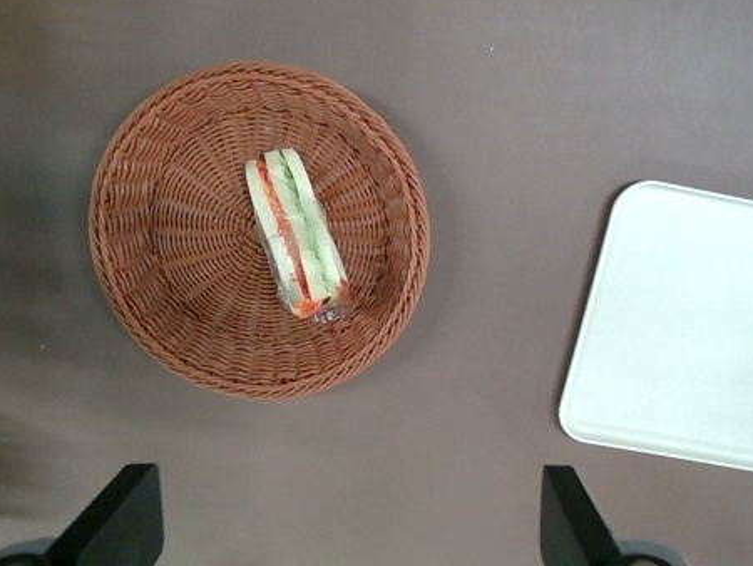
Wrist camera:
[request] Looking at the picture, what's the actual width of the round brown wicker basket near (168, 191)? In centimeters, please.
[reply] 29.5 cm or so.
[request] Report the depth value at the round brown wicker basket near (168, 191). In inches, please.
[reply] Approximately 23.3 in.
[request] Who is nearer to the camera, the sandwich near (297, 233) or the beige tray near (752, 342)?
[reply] the sandwich
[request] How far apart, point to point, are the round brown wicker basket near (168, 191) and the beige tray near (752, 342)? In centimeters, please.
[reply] Estimated: 57.5 cm.
